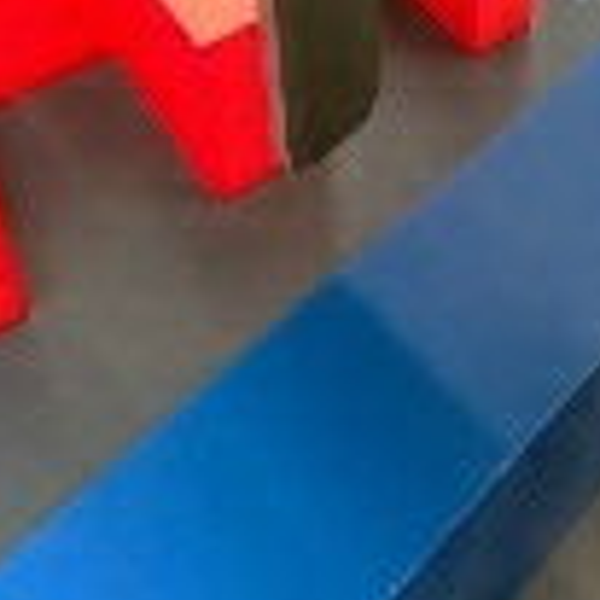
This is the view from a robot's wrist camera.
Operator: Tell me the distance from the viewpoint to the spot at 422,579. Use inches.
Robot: About 4.5 in.
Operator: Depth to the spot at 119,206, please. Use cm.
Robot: Around 21.0 cm.
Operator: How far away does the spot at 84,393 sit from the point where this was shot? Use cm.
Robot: Roughly 18.2 cm.
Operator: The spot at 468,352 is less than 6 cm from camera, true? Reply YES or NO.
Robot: NO.
